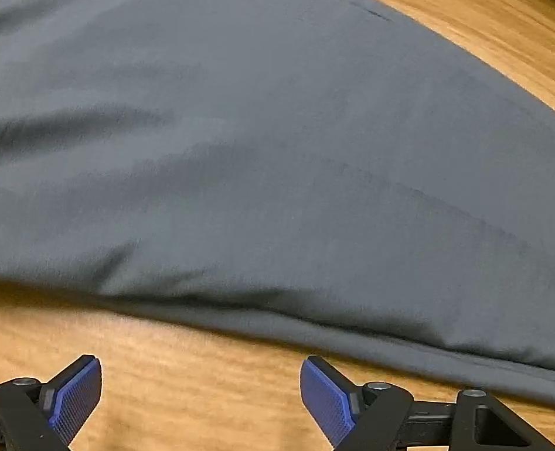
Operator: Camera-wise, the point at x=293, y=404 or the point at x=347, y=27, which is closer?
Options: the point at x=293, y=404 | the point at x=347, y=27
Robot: the point at x=293, y=404
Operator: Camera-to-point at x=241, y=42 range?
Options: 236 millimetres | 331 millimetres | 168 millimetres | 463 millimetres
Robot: 236 millimetres
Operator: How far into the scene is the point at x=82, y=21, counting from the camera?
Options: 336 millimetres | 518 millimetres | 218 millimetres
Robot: 218 millimetres
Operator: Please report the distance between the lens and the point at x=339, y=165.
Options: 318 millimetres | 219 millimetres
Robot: 219 millimetres
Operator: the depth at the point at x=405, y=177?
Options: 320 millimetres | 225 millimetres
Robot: 225 millimetres
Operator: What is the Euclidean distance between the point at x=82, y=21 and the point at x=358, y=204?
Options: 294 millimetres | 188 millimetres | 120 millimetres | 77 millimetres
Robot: 188 millimetres
